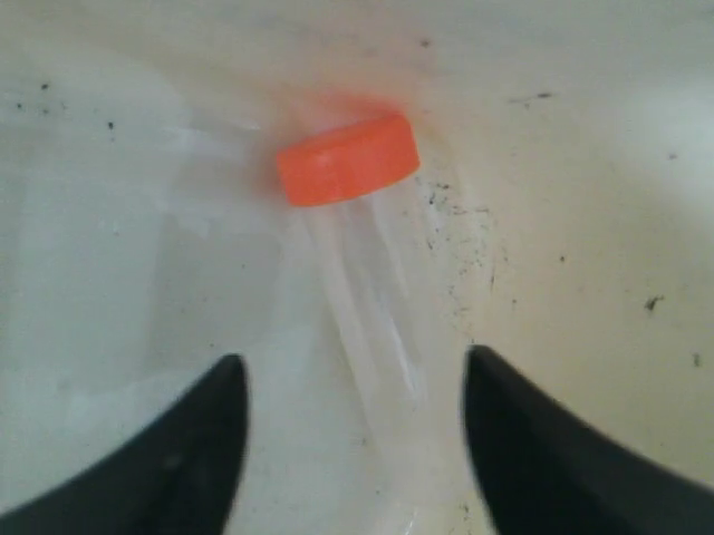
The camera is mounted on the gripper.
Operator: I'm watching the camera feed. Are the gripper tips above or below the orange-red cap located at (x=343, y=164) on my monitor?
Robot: Below.
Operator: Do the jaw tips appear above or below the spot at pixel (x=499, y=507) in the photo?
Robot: Above.
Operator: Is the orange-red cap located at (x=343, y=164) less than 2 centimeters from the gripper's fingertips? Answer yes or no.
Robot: No.
